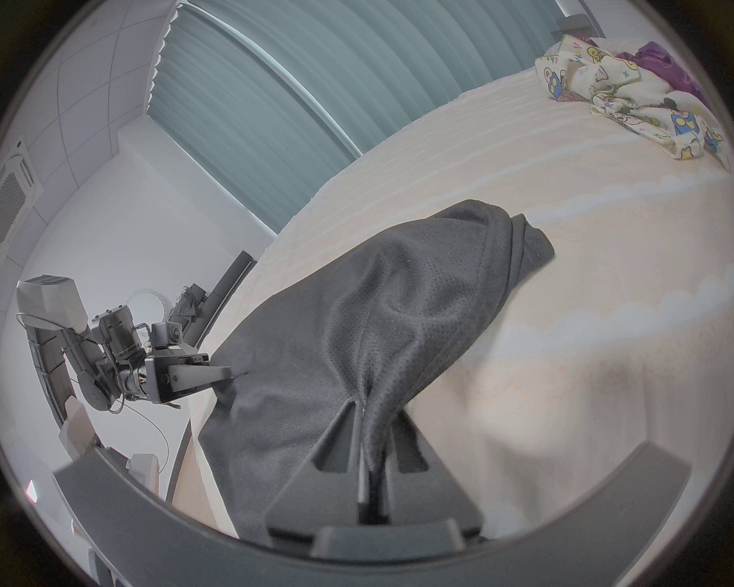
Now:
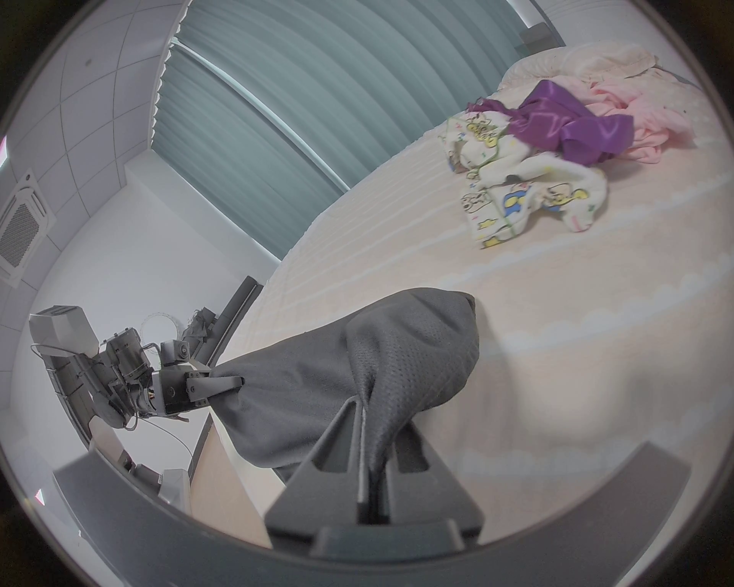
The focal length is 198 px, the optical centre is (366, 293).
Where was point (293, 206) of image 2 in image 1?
[297, 174]
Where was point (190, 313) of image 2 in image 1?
[179, 290]
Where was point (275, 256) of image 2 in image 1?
[271, 229]
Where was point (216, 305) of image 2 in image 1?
[206, 283]
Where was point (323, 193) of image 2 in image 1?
[332, 160]
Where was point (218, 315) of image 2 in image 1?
[209, 293]
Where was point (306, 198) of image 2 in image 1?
[312, 165]
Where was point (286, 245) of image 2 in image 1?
[285, 216]
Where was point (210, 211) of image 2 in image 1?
[205, 180]
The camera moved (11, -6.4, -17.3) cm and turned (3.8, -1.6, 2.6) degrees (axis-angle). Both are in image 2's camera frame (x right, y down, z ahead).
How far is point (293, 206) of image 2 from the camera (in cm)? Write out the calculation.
In image 1: (297, 174)
Lens distortion: too large to triangulate
Depth by eye: about 187.2 cm
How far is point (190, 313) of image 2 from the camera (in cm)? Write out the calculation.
In image 1: (179, 290)
Lens distortion: too large to triangulate
Depth by eye: about 184.4 cm
